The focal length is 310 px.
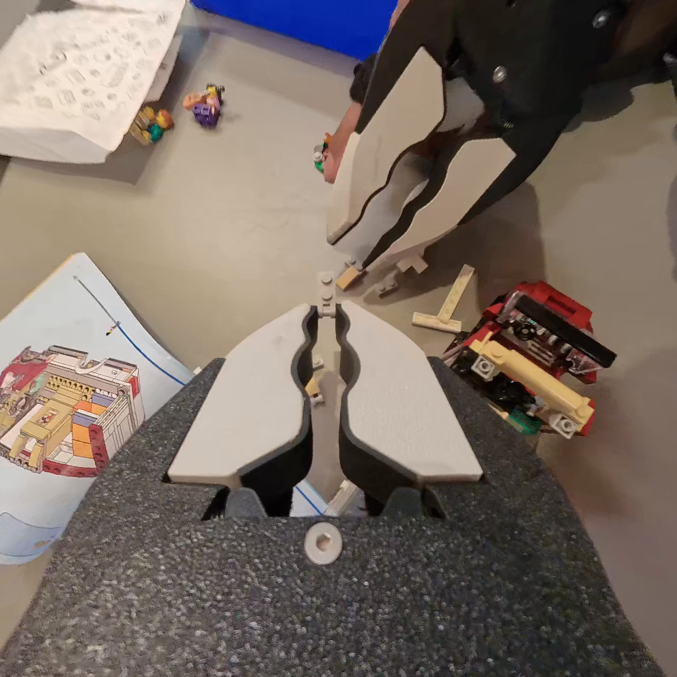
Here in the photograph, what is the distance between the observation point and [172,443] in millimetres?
69

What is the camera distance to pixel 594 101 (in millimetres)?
258

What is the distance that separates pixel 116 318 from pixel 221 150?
17.0cm

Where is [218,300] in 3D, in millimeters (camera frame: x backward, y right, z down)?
(-229, -90, -28)

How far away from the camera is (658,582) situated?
18.2 centimetres

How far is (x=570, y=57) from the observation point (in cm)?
13.5

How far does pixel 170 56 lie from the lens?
279 mm

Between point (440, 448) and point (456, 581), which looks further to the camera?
point (440, 448)

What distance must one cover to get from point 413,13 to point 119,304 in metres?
0.220

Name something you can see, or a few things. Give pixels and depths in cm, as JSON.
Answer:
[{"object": "open pale-blue instruction booklet", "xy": [44, 401], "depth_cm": 17.4}, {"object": "grey tabletop", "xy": [215, 219], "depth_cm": 24.6}, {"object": "small grey studded toy-brick plate", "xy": [327, 294], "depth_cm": 13.6}, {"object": "crumpled white printed paper bag", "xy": [73, 73], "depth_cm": 25.1}, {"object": "small tan sloped brick", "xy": [348, 278], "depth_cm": 22.5}]

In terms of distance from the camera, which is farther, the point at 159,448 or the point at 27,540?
the point at 27,540

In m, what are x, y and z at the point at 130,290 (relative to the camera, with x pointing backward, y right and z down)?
(-0.233, -0.160, -0.037)

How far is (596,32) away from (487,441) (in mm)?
178

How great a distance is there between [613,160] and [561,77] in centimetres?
15.9

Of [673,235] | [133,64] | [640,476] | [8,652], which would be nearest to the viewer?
[8,652]

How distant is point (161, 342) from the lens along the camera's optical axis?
222 millimetres

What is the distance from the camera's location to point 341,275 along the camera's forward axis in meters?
0.231

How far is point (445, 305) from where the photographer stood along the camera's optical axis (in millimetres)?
217
